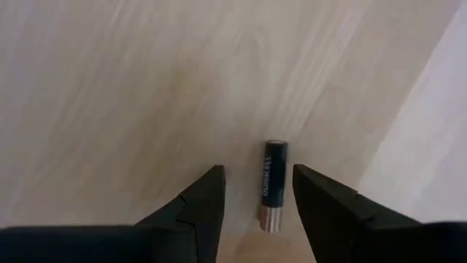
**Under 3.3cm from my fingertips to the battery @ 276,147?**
Yes.

